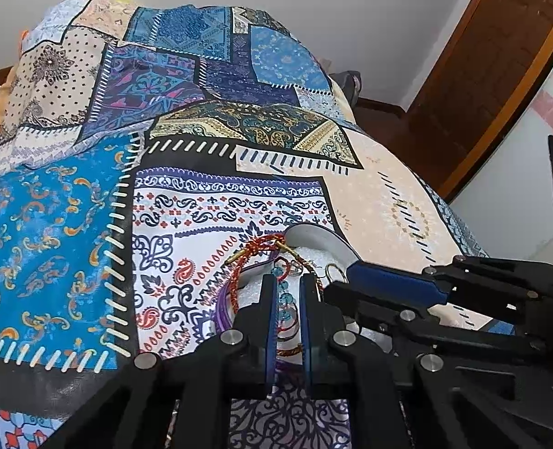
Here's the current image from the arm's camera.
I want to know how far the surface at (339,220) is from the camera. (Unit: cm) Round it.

25cm

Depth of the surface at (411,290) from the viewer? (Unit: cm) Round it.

13cm

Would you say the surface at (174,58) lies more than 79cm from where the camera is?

No

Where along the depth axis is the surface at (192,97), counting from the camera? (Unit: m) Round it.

0.36m

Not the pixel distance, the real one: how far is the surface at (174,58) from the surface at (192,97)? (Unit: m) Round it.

0.19m

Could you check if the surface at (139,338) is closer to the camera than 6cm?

No

